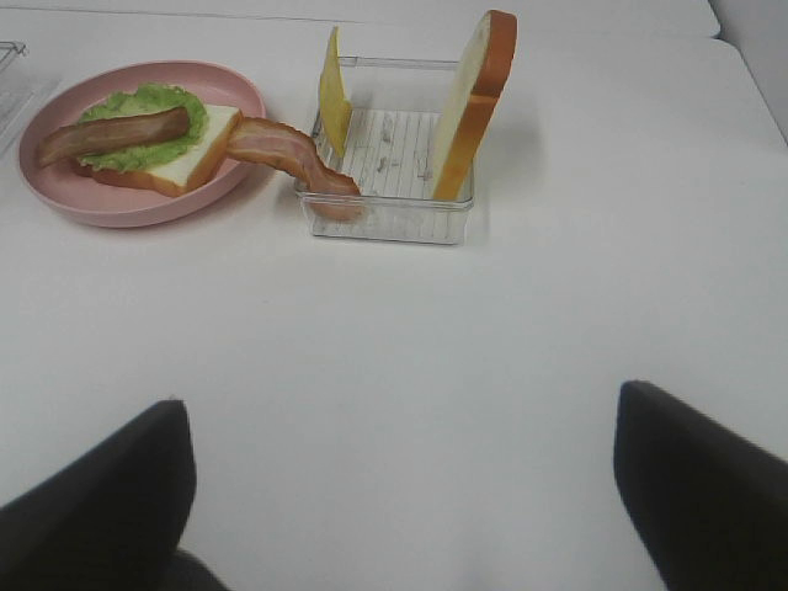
Vertical offset of the orange crust located at (499, 56) w.r.t. gripper axis, gripper frame.
A) down by 6.1 centimeters
B) up by 6.1 centimeters
B) up by 6.1 centimeters

How far does the arm still need to advance before the fingertips are even with the orange crust located at (499, 56)?
A) 32.5 centimeters
B) 60.1 centimeters
A) 32.5 centimeters

Operator check: the orange crust located at (499, 56) left or right of TCP?
A) right
B) left
A) right

